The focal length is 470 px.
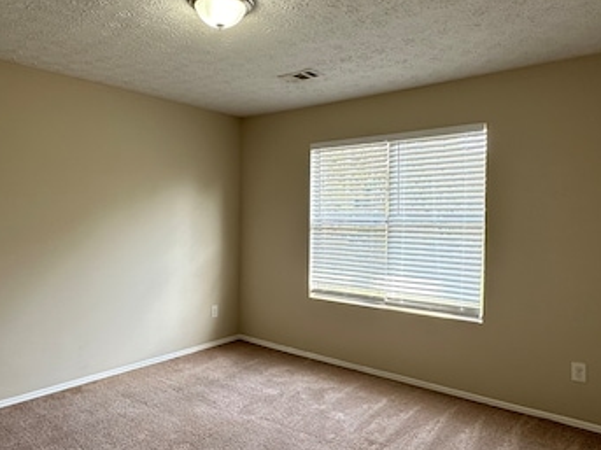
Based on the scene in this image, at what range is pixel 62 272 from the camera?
357 centimetres

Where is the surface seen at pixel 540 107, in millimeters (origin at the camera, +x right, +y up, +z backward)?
(1653, 819, -3333)

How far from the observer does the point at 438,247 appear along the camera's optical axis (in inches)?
151

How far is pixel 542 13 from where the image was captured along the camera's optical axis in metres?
2.52

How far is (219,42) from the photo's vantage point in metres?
2.91

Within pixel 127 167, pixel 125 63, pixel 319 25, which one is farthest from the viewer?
pixel 127 167

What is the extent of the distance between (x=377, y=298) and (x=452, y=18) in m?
2.41

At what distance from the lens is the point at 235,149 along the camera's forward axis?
5052 mm

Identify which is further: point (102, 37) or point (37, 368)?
point (37, 368)

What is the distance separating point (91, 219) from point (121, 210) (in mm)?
280

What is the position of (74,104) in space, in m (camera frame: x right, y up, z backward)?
(-1.82, 0.97, -3.61)

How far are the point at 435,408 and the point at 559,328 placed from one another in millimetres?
1019

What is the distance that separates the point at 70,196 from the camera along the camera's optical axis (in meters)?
3.62

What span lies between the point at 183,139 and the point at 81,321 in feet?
6.25

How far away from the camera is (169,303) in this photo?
174 inches

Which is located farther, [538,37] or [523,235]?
[523,235]

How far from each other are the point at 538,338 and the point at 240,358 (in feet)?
8.40

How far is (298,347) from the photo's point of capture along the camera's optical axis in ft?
15.4

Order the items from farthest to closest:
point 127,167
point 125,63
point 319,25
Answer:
point 127,167
point 125,63
point 319,25

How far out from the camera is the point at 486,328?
356 cm

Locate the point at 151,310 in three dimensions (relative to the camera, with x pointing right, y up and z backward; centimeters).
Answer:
(-140, -79, -425)

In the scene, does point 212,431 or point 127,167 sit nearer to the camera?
point 212,431

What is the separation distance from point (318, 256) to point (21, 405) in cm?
273
